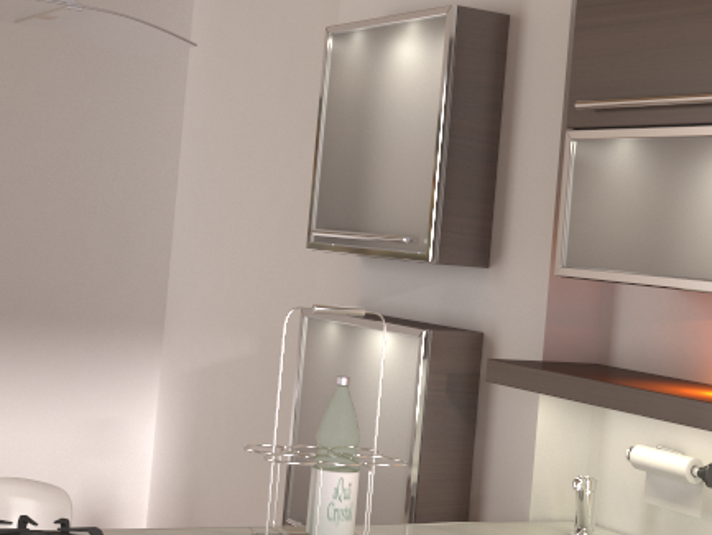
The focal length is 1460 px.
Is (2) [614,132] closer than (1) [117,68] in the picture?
Yes

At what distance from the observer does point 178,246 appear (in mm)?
5369

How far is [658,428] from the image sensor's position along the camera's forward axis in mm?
3145

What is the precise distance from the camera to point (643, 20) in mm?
2785

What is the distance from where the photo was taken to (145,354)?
5396mm

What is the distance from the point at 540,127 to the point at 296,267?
143 centimetres

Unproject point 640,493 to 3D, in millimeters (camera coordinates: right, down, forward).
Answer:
(607, 479, 3180)

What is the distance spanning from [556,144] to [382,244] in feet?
1.75

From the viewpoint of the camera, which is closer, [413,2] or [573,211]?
[573,211]

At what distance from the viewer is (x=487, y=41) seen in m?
3.40

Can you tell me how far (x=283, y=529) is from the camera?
292 cm

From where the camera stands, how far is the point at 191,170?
5317mm

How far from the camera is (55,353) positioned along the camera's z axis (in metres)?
5.22

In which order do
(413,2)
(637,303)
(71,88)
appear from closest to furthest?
1. (637,303)
2. (413,2)
3. (71,88)

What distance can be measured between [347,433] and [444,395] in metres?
0.69

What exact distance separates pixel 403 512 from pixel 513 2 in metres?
1.21

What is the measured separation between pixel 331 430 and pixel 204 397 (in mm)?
2392

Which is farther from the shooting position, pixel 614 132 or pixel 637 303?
pixel 637 303

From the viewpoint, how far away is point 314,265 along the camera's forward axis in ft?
14.7

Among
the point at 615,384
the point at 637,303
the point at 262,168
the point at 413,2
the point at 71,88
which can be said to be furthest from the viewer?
the point at 71,88

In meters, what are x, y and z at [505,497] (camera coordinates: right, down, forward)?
(0.34, 0.52, 3.34)

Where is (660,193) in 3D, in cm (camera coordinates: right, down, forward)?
(56, -14, 273)

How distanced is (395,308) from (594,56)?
3.57 ft
